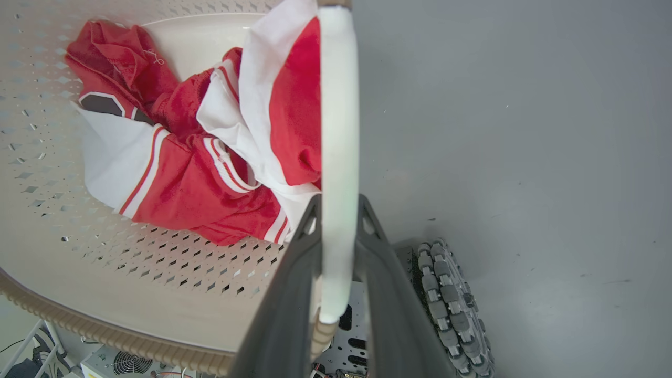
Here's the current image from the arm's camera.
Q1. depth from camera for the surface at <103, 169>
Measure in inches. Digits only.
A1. 9.5

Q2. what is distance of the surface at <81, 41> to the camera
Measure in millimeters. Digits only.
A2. 241

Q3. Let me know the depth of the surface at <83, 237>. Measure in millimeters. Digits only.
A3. 221

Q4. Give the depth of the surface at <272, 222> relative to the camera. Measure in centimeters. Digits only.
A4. 24.5

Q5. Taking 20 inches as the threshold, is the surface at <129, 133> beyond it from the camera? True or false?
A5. false

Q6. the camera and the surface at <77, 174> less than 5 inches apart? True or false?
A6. false

